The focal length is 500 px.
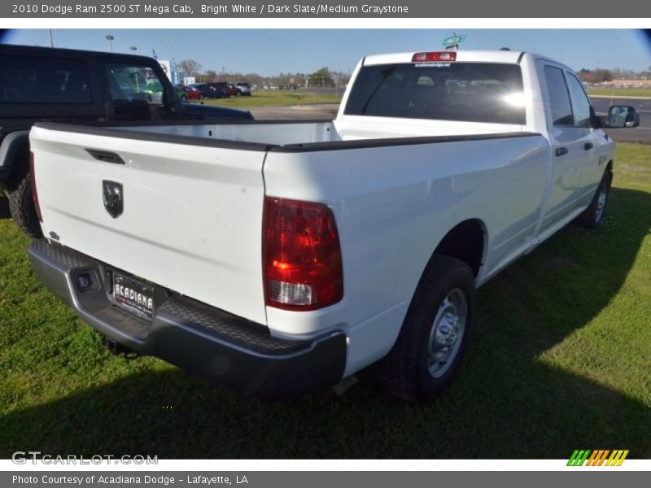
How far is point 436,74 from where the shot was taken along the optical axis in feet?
13.6

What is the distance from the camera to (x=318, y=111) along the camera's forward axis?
29297mm

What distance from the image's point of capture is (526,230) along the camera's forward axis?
12.2 ft

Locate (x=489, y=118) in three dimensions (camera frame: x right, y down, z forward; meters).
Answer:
(1.27, -0.97, 3.87)

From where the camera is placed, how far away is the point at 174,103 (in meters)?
7.19

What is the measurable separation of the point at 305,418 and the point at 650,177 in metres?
10.2

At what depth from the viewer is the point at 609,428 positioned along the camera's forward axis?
266cm

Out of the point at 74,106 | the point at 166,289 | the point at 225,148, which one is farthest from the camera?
the point at 74,106

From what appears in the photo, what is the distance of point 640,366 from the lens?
3197 mm

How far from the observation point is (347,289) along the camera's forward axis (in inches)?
76.2

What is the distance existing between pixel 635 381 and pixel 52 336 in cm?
374

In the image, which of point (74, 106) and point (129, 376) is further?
point (74, 106)

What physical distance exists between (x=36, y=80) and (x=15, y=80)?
0.22 meters

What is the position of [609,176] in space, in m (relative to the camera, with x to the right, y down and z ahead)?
(3.61, -0.85, 6.33)

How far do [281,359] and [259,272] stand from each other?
0.33m

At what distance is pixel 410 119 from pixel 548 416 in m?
2.51

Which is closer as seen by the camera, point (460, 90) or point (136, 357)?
point (136, 357)

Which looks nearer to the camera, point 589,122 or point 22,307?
point 22,307

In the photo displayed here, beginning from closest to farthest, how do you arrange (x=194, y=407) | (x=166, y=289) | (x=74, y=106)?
(x=166, y=289) → (x=194, y=407) → (x=74, y=106)

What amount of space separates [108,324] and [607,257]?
4.88 metres

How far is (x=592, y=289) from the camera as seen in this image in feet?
14.3

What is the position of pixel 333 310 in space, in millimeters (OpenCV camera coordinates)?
(30, 255, 1915)

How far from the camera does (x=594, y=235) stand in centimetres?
593
